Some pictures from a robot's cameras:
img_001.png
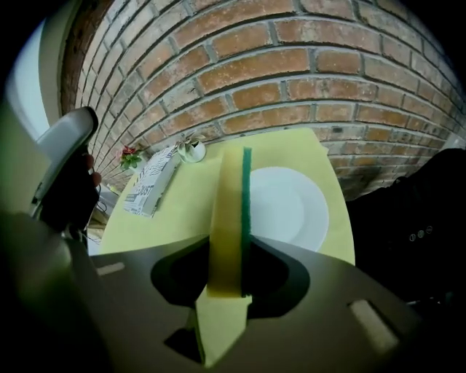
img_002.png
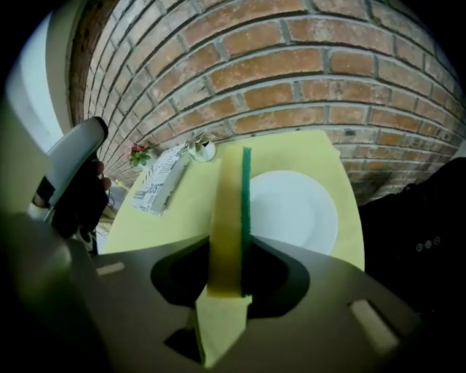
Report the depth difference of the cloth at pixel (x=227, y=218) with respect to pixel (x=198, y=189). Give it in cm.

-15.8 centimeters.

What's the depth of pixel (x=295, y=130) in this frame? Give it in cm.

23.9 centimeters.

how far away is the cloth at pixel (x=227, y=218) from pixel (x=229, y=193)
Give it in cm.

2.3 centimeters.

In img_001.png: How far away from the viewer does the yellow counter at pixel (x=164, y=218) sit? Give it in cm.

22.4 centimeters.

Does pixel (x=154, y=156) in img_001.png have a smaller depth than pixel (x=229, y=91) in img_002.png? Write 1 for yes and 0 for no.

0

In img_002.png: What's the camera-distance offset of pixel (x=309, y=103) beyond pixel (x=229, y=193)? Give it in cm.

7.6 centimeters.

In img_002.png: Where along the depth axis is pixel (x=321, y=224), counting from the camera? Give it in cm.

11.3 centimeters.

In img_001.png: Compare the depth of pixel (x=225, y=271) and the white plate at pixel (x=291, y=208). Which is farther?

The white plate at pixel (x=291, y=208).

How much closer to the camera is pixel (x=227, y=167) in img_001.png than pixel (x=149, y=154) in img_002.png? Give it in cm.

27.0 centimeters.

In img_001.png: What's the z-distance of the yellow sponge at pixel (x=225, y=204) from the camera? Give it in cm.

10.0 centimeters.

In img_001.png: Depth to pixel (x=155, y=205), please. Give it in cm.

25.1 centimeters.

